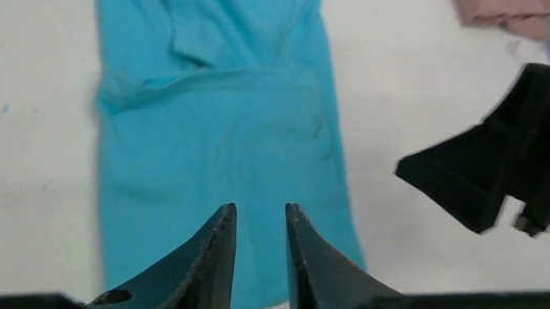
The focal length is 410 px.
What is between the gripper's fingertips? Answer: The gripper isn't holding anything; there is only empty space between its fingertips, with turquoise fabric beyond.
What is the fingertip distance to the turquoise t-shirt located at (x=215, y=130)? Answer: 20.1 centimetres
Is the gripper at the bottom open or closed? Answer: Open.
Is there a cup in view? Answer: No, there's no cup.
